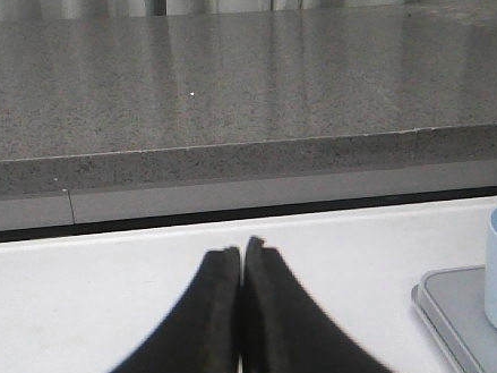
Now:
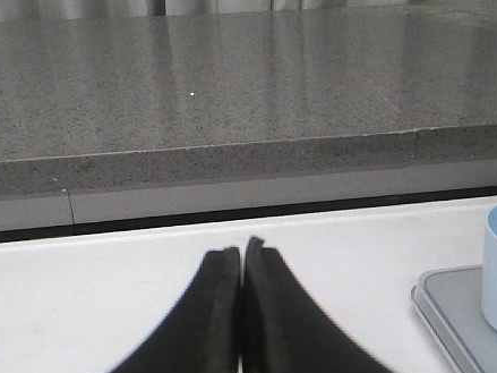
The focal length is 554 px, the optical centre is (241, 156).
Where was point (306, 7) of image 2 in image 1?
[306, 7]
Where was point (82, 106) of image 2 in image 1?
[82, 105]
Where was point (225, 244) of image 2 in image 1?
[225, 244]
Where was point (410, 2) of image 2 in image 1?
[409, 2]
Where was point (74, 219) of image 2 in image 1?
[74, 219]
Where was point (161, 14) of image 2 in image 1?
[162, 13]
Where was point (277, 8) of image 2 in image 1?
[277, 8]
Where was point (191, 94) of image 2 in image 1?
[192, 94]
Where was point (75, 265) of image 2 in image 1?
[75, 265]
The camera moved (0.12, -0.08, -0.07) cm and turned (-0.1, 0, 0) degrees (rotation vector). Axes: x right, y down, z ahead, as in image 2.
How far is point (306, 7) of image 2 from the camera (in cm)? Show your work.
Match in image 1: (306, 7)
Lens distortion: small
With the camera's turn undone = (306, 7) rotated by (0.1, 0, 0) degrees = (306, 6)
Parallax in y = 6 − 7 = -1 px, too small to triangulate
Depth ≈ 113.5 cm
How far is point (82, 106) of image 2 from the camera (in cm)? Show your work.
Match in image 1: (82, 105)
Lens distortion: small
With the camera's turn undone = (82, 105) rotated by (0.1, 0, 0) degrees = (82, 104)
Parallax in y = 104 − 106 = -2 px, too small to triangulate
Depth ≈ 66.4 cm
